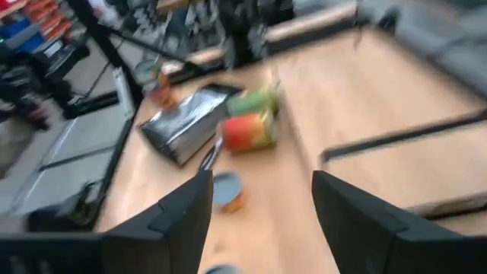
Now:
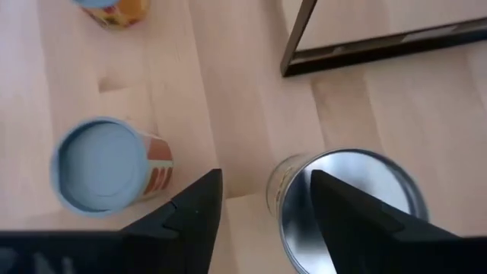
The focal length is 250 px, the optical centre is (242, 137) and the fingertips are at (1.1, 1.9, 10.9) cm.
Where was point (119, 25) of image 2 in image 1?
[229, 212]
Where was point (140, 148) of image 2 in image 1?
out of view
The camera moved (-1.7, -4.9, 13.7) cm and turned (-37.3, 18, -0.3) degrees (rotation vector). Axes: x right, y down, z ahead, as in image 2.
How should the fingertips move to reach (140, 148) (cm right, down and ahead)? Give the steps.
In image 1: out of view, so can't triangulate
Depth by eye ≈ 16.1 cm
Right of the camera = (x - centre x) × depth / focal length = (140 - 242) × 16.1 / 250 = -6.6 cm
Down from the camera = (y - centre y) × depth / focal length = (148 - 137) × 16.1 / 250 = 0.7 cm
From the fingertips = (right, down, depth) - fingertips = (-6.6, 0.7, 16.1) - (1.1, 1.9, 10.9) = (-7.7, -1.2, 5.2) cm
Between the fingers? no
